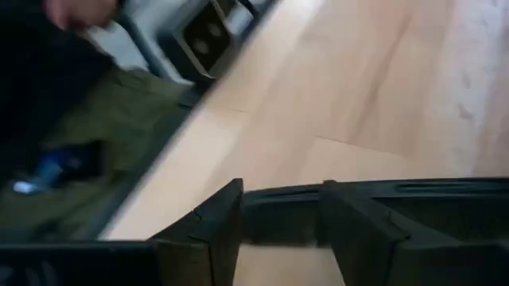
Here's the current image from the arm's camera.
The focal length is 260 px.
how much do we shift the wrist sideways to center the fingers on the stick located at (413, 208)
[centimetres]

Approximately 5.3 cm to the right.

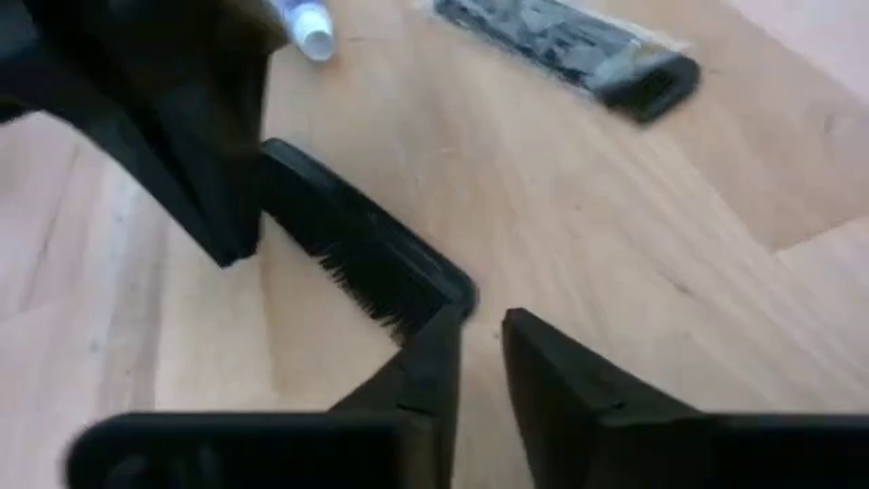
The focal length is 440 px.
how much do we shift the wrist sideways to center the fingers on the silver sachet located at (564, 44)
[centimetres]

Approximately 4.0 cm to the right.

